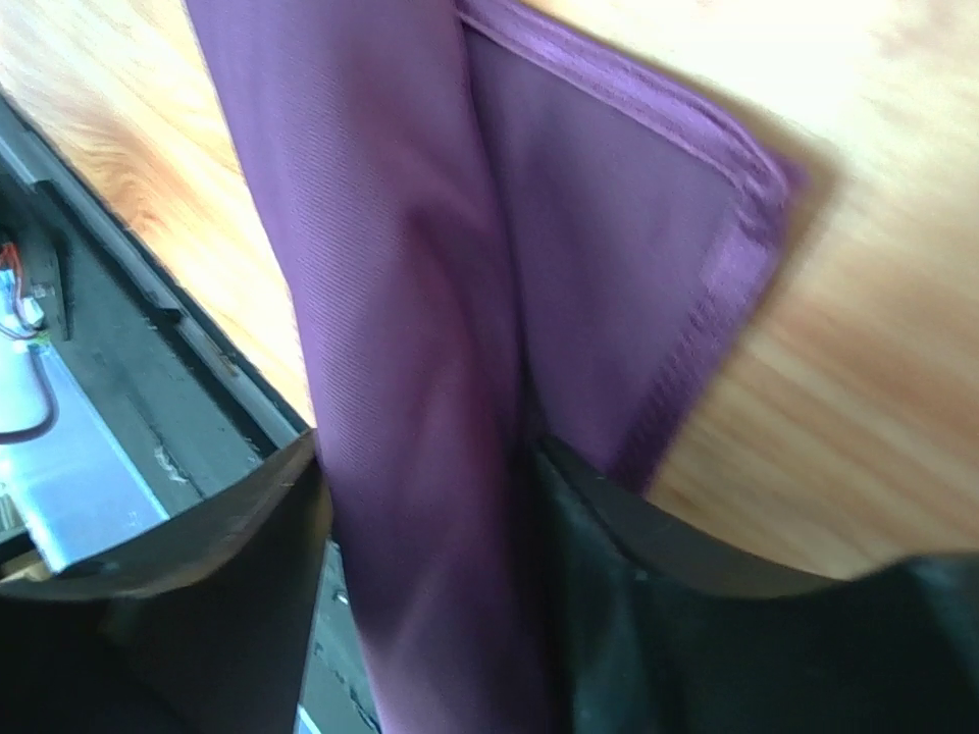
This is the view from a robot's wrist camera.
does the gripper's pointing line pass within 0.02 m of the purple napkin located at (520,205)
Answer:
no
Give me the depth of the purple napkin located at (520,205).
Answer:
about 0.135 m
